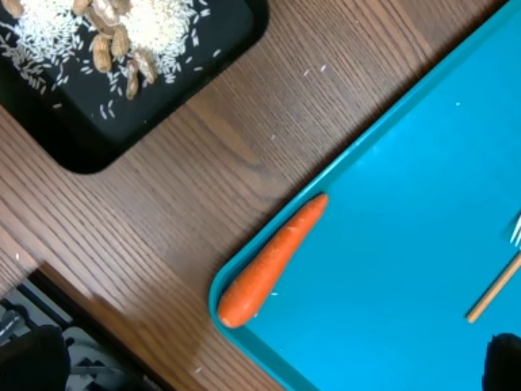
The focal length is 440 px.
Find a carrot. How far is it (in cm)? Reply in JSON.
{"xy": [244, 296], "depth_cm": 36.0}
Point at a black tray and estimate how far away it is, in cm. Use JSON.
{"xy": [81, 138], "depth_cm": 34.2}
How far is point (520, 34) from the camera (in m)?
0.34
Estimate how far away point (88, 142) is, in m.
0.34
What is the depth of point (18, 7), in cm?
31.0
